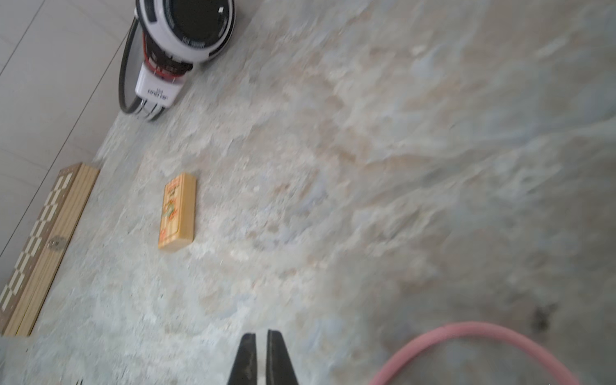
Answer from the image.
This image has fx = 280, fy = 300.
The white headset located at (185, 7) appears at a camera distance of 10in.
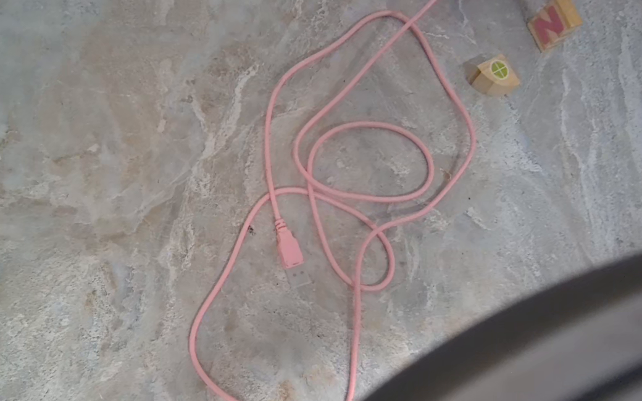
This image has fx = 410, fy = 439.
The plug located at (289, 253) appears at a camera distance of 12in.
